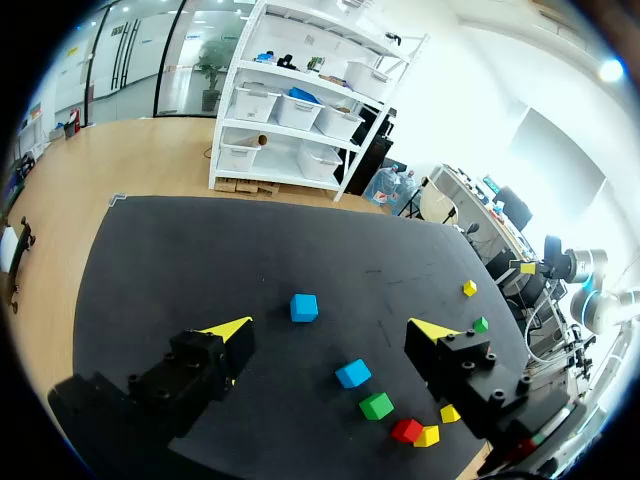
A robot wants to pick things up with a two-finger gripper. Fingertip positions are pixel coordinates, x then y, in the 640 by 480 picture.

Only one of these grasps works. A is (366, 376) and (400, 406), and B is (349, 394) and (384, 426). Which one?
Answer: B

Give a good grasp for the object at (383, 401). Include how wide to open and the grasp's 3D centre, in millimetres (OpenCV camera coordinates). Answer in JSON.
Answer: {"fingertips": [[362, 385], [385, 424]], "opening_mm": 75, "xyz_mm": [63, 225, 226]}

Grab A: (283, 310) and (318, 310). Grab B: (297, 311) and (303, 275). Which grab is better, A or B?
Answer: A

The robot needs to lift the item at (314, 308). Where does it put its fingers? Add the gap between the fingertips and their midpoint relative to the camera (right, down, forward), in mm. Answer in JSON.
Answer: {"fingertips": [[277, 293], [327, 325]], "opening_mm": 86, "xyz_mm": [-39, 94, 293]}

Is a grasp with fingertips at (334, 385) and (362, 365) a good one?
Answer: Yes

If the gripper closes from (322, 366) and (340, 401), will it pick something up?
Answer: No

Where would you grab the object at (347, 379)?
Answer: [[327, 386], [366, 360]]

